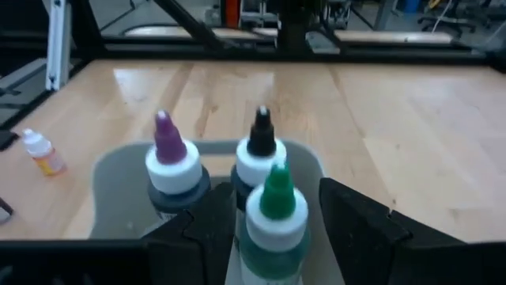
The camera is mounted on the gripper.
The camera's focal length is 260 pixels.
Input: Passing an item from the spot of the white cap at pixel 37,146 to the spot of the green-capped bottle at pixel 274,230, which image direction does it move: right or left?
Output: Right
Input: Excluding the object nearer the right edge of the view, which one remains, the white cap at pixel 37,146 or the green-capped bottle at pixel 274,230?
Output: The white cap
